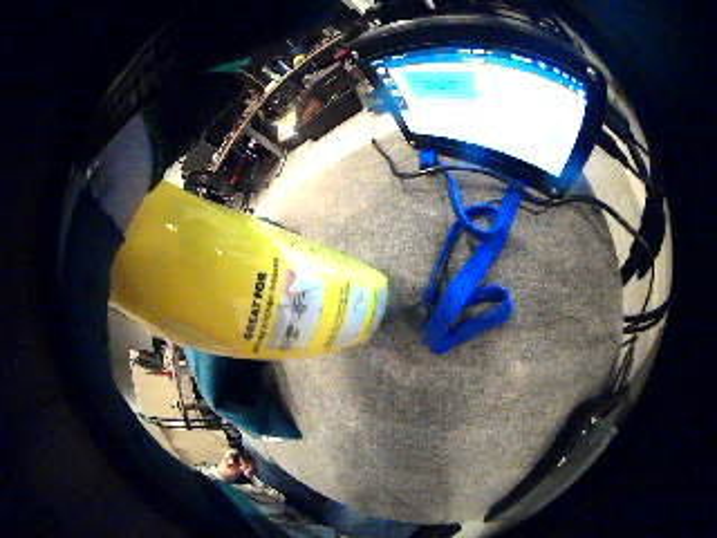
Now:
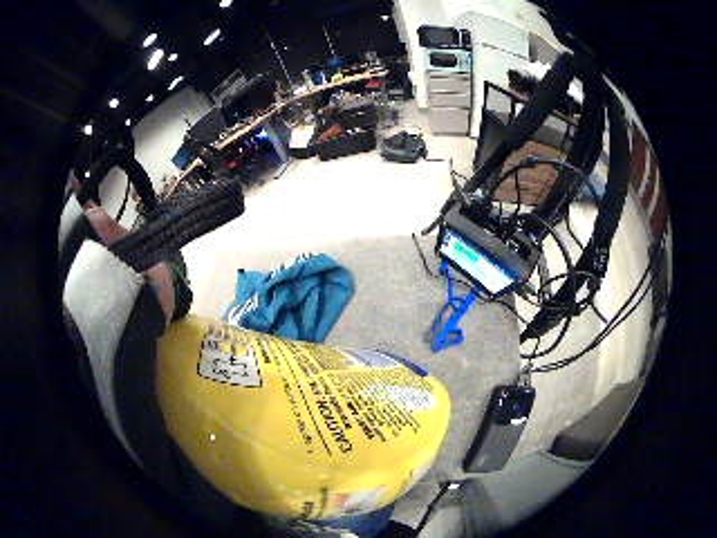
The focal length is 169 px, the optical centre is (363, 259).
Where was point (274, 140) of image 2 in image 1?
[265, 142]
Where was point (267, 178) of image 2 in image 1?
[271, 178]
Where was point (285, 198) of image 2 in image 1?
[290, 190]
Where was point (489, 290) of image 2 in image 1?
[542, 172]
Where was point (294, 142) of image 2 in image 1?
[282, 135]
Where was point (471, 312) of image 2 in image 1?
[520, 236]
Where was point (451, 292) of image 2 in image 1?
[457, 202]
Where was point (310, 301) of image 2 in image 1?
hidden
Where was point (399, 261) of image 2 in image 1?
[356, 183]
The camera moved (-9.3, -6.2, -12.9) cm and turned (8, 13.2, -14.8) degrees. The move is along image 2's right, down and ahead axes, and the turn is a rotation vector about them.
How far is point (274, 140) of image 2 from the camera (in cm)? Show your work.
Same point in image 1: (265, 142)
Lens distortion: too large to triangulate
Depth ≈ 159.9 cm
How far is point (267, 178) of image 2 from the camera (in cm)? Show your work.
Same point in image 1: (271, 178)
Lens distortion: too large to triangulate
Depth ≈ 185.8 cm
